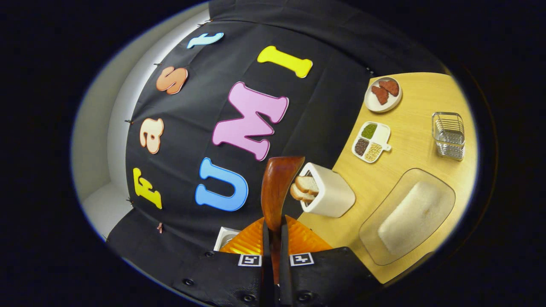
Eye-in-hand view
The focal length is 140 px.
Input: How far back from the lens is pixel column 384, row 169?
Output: Maybe 32.1 centimetres.
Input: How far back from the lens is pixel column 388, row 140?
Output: Maybe 33.2 centimetres.
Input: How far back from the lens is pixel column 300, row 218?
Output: Maybe 69.9 centimetres.
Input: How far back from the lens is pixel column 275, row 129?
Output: Maybe 65.3 centimetres.
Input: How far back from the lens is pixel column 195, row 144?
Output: Maybe 63.9 centimetres.
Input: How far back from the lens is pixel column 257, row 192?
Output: Maybe 72.4 centimetres.
